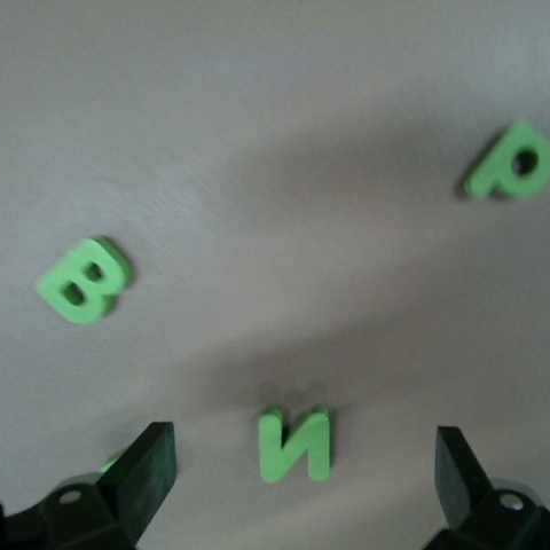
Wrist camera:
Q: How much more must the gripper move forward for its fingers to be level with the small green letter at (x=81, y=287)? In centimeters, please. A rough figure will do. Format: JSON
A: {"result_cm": 1}
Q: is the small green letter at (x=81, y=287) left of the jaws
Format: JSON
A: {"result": true}
